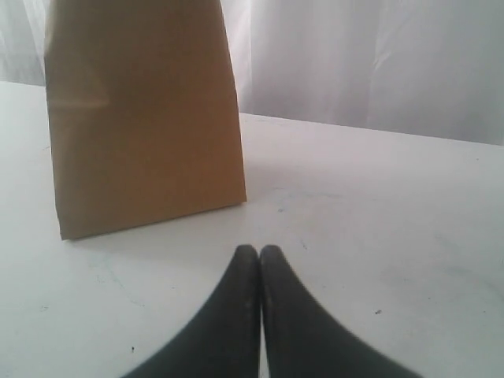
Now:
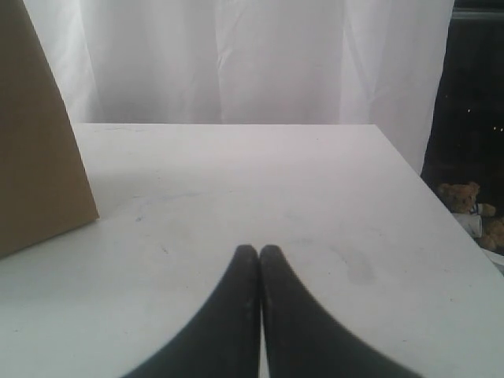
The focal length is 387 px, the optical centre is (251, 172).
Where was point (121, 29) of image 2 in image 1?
[285, 27]
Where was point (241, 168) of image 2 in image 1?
[385, 178]
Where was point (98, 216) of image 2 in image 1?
[245, 199]
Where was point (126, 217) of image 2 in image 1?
[268, 206]
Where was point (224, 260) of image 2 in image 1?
[362, 269]
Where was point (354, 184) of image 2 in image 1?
out of view
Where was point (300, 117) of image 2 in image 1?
[457, 132]
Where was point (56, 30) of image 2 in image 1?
[227, 24]
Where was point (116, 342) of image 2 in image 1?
hidden
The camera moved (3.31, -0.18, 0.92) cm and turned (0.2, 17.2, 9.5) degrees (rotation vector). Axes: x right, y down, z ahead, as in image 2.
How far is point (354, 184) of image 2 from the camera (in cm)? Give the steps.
Same point in image 1: out of view, so can't triangulate
Depth by eye ≈ 54.9 cm
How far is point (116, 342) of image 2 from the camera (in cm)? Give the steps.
Same point in image 1: hidden, so can't triangulate
Depth by eye ≈ 31.5 cm
